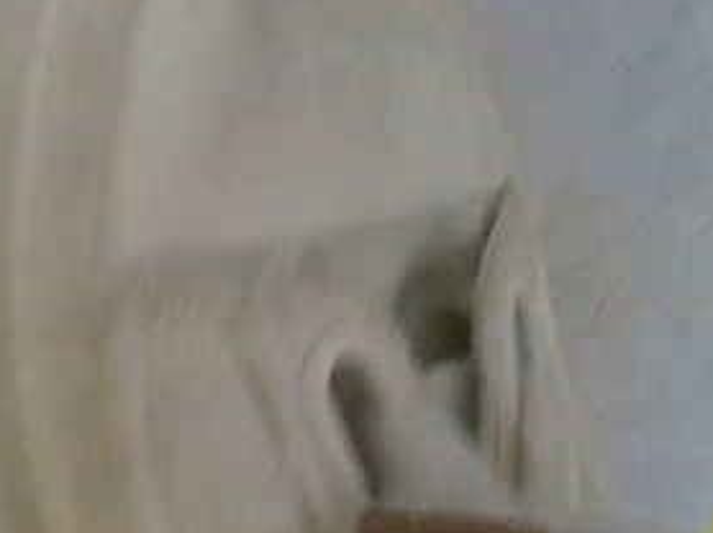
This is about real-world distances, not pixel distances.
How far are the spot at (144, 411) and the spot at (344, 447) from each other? 22 mm
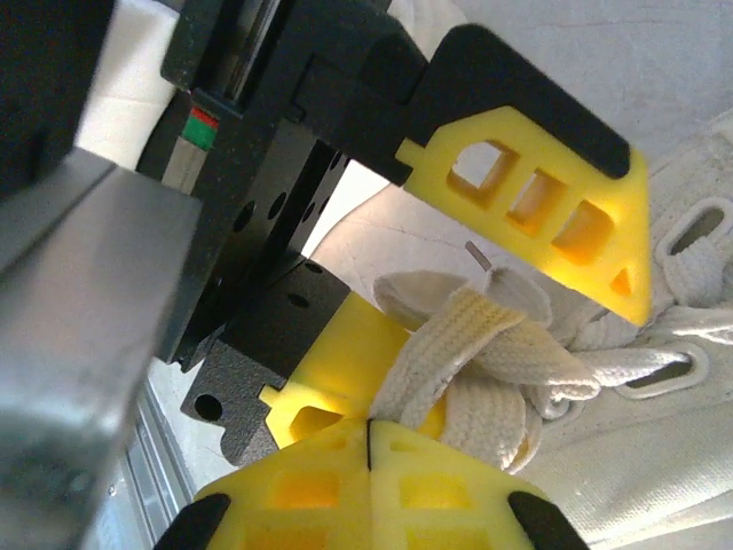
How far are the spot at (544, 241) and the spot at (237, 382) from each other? 66 mm
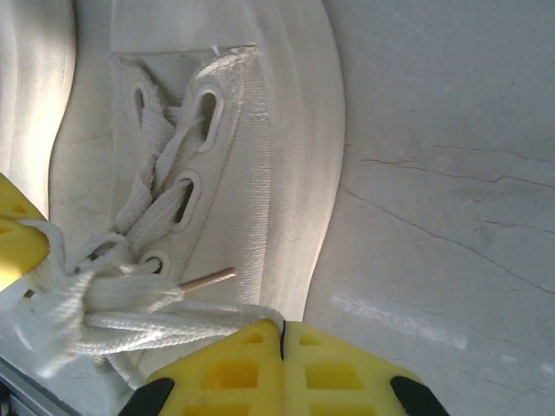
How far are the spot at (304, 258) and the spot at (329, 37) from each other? 91 mm
